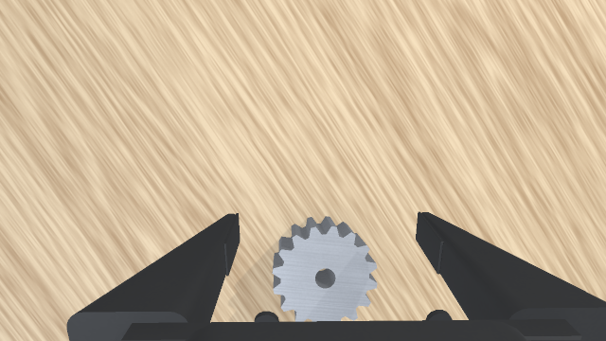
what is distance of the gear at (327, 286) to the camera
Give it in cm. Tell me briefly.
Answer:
The distance from the camera to the gear at (327, 286) is 16.1 cm.
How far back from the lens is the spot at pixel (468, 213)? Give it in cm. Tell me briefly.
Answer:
In this image, the depth of the spot at pixel (468, 213) is roughly 18.4 cm.
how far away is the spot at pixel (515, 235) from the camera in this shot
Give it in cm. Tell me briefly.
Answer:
The camera is separated from the spot at pixel (515, 235) by 18.6 cm.
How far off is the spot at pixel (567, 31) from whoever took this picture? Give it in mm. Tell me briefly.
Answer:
The distance from the camera to the spot at pixel (567, 31) is 180 mm.
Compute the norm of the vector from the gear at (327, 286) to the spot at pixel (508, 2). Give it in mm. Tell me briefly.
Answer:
distance from the gear at (327, 286) to the spot at pixel (508, 2) is roughly 158 mm
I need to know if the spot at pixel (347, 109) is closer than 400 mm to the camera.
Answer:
Yes
